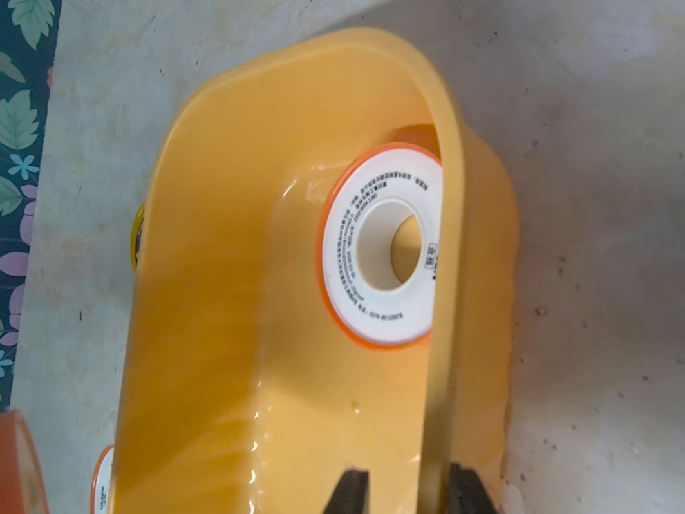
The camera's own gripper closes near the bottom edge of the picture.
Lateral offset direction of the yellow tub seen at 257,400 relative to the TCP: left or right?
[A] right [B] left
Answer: [B]
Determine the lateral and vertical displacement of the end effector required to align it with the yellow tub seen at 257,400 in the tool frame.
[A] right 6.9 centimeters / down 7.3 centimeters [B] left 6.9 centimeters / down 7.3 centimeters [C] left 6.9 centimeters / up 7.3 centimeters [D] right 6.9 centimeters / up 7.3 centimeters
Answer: [B]
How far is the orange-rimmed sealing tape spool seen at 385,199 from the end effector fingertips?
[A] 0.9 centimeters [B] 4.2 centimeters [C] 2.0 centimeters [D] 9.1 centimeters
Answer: [D]
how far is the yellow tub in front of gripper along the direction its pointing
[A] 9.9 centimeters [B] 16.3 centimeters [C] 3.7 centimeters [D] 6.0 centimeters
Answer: [A]
